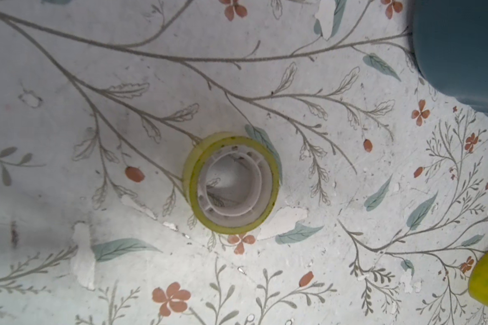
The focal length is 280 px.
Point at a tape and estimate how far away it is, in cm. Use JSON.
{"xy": [231, 173], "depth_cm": 13.8}
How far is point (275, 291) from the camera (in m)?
0.169
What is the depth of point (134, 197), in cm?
12.5
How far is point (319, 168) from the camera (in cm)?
15.6
